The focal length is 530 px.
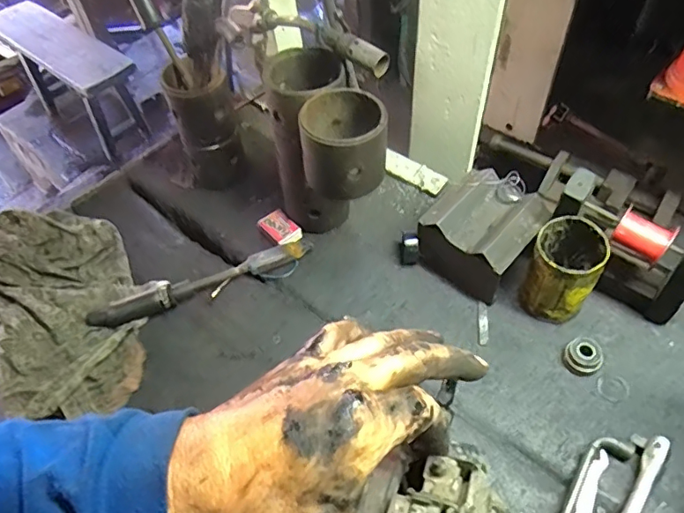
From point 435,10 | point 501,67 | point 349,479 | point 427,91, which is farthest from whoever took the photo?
point 501,67

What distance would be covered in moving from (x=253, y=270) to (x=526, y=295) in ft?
1.123

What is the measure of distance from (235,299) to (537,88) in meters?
0.761

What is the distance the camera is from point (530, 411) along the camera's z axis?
1.854 ft

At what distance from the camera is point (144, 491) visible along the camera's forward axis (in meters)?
0.236

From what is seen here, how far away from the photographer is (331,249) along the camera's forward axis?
0.723 m

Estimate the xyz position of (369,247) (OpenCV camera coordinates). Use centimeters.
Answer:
(3.8, -1.3, 72.1)

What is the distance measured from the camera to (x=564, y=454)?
53.5 cm

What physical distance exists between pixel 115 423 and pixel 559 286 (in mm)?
461

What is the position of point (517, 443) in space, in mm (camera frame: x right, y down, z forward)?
(186, 198, 550)

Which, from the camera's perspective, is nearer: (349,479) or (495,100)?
(349,479)

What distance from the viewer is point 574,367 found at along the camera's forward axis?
57.7cm

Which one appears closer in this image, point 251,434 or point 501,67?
point 251,434

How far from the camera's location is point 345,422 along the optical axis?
0.766 feet

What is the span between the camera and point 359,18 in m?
2.160

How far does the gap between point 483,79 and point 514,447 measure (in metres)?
0.520

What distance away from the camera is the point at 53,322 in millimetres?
658

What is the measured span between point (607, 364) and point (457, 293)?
0.189 m

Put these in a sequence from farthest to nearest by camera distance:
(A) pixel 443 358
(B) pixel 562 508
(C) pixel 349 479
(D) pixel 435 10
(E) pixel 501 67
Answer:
1. (E) pixel 501 67
2. (D) pixel 435 10
3. (B) pixel 562 508
4. (A) pixel 443 358
5. (C) pixel 349 479

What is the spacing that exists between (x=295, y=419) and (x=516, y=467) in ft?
1.261

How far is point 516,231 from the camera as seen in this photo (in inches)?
23.94

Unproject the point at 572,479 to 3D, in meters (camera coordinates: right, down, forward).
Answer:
(0.232, 0.223, 0.520)

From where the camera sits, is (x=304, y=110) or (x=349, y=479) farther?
(x=304, y=110)
